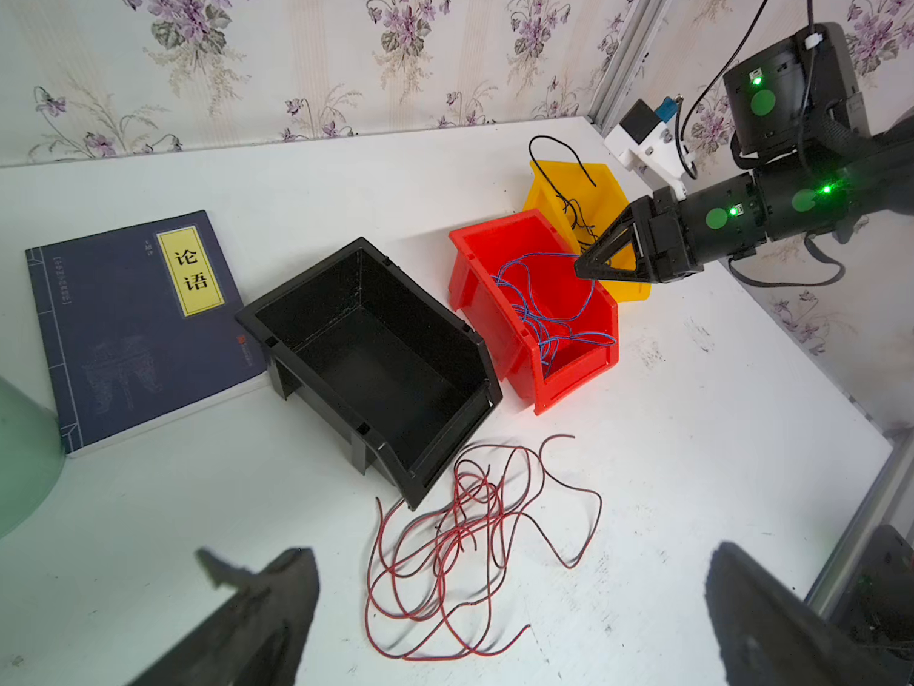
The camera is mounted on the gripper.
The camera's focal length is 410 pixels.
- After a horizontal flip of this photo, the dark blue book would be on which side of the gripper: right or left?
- Right
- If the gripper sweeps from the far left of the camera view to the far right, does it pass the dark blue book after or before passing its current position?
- Before
